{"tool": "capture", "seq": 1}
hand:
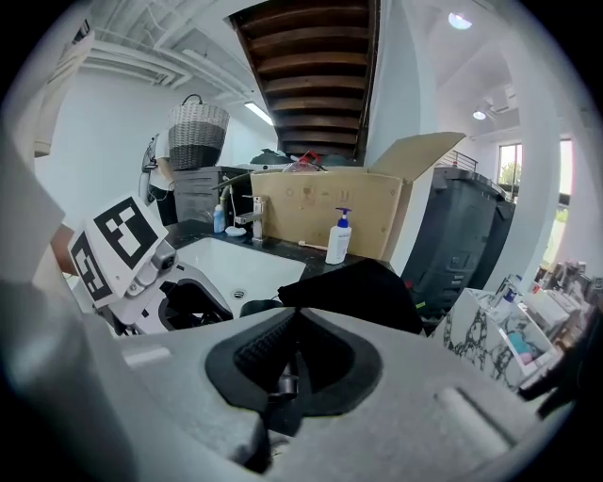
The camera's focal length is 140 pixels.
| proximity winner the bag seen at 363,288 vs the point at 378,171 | The bag seen at 363,288. |
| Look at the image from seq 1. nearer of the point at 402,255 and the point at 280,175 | The point at 280,175. |
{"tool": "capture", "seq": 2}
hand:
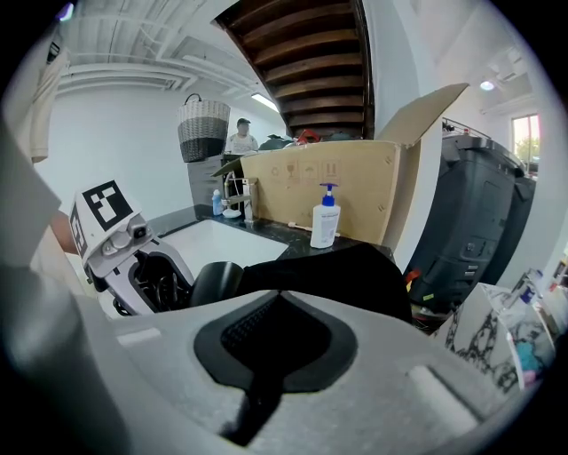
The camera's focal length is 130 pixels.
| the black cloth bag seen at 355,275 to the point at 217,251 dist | 359 mm. |
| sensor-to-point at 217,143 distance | 825 mm. |
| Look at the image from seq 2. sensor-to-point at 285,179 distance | 417 mm. |
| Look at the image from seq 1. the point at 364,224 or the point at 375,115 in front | The point at 364,224. |
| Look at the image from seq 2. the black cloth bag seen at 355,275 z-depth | 252 mm. |
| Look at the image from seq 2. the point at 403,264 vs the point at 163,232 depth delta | 80 mm. |
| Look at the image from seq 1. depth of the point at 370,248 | 472 mm. |
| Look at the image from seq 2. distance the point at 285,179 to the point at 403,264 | 688 mm. |
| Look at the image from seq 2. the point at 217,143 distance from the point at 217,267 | 996 mm. |
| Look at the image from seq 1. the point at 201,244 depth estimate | 476 mm. |
